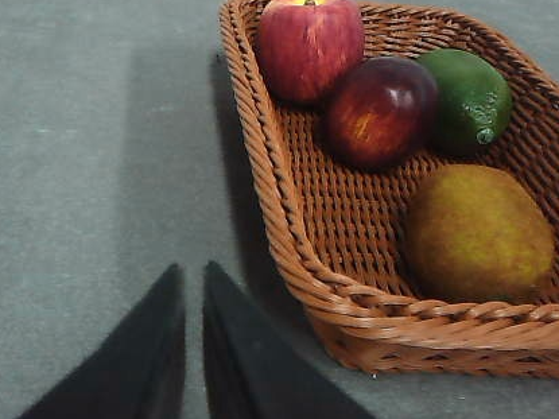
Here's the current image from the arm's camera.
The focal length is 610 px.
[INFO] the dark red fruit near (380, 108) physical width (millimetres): 56
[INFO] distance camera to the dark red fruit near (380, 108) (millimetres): 325
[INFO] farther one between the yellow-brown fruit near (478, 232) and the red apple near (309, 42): red apple
